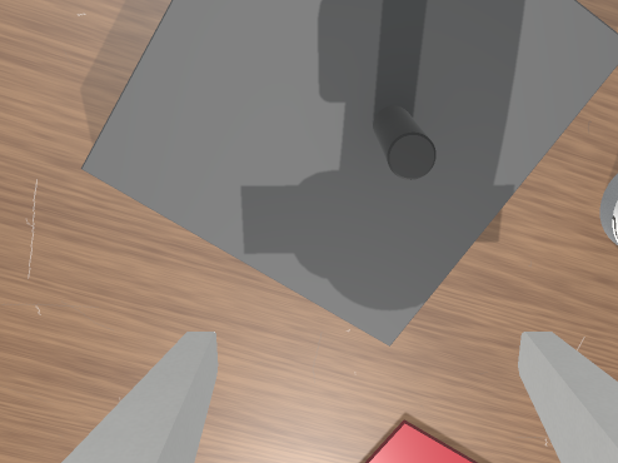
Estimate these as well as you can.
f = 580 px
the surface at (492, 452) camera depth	39 cm.
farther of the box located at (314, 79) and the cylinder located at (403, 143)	The box.
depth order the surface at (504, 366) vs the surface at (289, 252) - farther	The surface at (504, 366).
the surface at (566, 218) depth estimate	33 cm.
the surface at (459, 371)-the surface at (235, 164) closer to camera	The surface at (235, 164).
